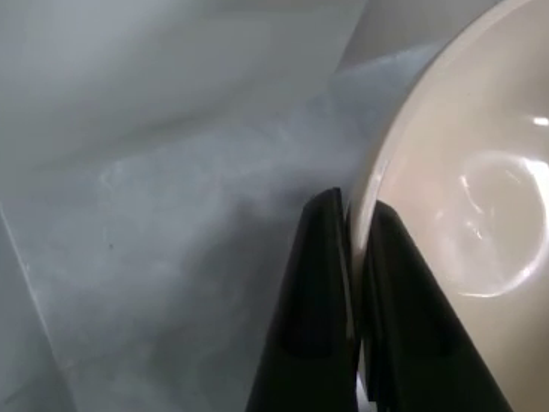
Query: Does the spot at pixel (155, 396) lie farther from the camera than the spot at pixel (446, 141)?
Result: yep
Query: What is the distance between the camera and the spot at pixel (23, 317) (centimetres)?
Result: 61.1 cm
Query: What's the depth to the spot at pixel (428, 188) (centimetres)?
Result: 15.5 cm
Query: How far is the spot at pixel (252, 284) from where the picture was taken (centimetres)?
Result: 64.4 cm
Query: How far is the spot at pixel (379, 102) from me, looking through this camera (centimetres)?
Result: 64.0 cm
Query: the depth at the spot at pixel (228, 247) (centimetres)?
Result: 64.1 cm
